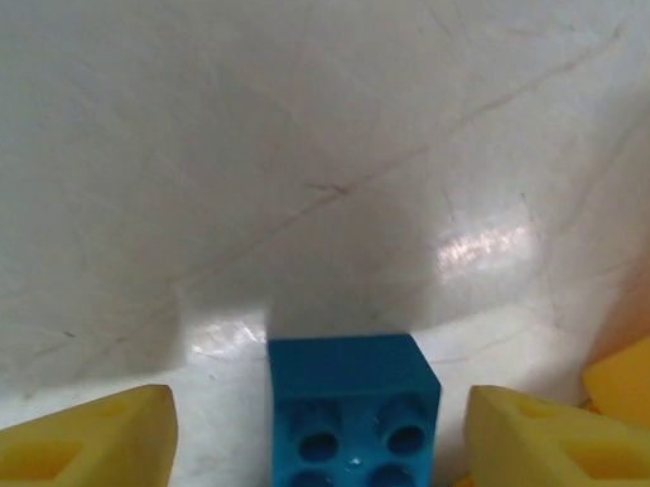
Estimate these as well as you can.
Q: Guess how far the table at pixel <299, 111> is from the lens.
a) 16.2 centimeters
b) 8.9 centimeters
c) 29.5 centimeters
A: b) 8.9 centimeters
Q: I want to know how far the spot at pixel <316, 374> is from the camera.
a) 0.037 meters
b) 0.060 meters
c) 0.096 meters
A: c) 0.096 meters
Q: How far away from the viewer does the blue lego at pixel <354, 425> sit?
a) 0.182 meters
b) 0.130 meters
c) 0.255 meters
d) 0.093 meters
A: d) 0.093 meters
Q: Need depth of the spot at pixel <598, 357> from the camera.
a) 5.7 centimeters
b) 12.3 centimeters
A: b) 12.3 centimeters
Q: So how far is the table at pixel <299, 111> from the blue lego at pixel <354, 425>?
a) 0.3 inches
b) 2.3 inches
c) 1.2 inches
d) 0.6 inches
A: b) 2.3 inches
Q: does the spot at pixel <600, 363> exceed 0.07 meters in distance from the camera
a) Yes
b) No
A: a) Yes
